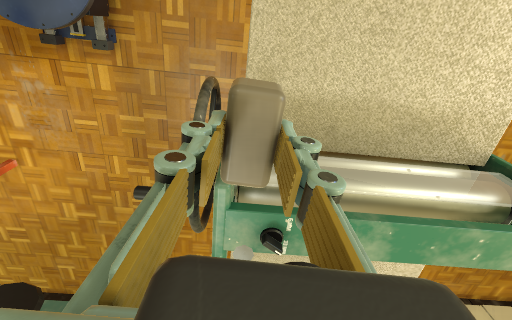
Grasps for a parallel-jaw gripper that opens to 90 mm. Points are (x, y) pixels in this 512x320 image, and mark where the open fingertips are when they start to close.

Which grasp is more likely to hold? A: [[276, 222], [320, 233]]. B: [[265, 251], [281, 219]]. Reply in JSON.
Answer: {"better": "B", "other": "misses"}

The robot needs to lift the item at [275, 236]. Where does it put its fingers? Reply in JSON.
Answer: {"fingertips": [[249, 230], [294, 243]]}

